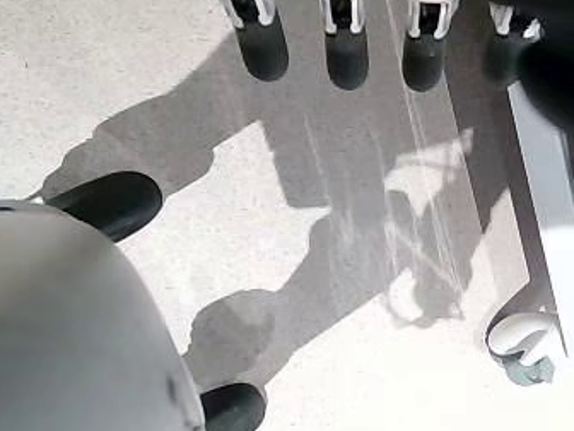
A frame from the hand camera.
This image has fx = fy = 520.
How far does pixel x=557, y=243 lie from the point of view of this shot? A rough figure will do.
Estimated at 0.57 meters.
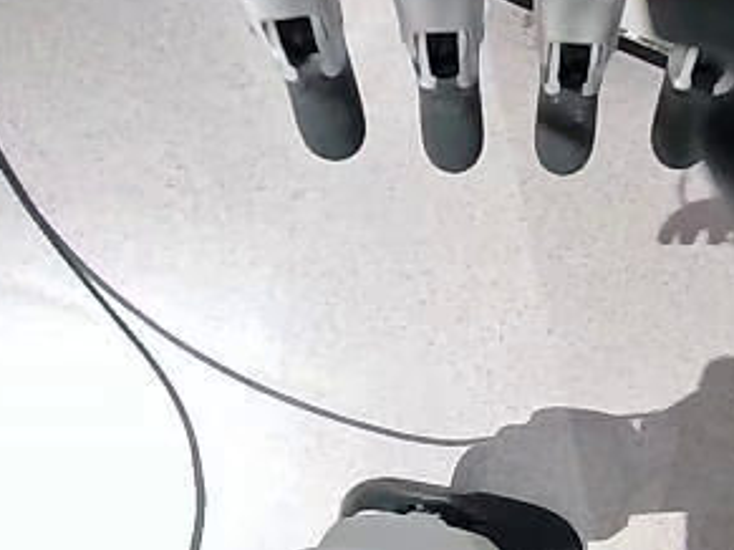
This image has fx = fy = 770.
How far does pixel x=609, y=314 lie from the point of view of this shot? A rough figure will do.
Estimated at 0.61 meters.
